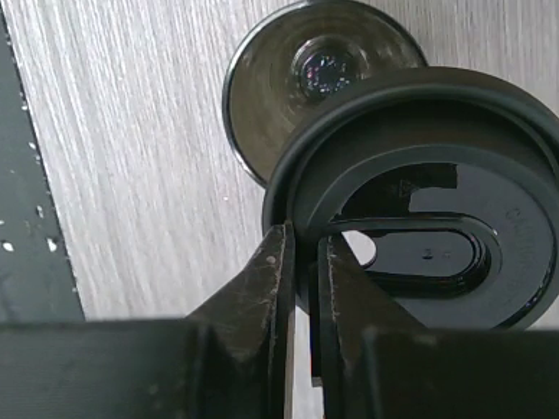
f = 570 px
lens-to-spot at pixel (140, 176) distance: 0.35m
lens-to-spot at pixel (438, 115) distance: 0.13m
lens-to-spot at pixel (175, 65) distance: 0.32m
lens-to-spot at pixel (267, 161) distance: 0.26m
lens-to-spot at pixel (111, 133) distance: 0.34m
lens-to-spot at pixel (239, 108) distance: 0.24m
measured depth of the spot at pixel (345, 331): 0.08m
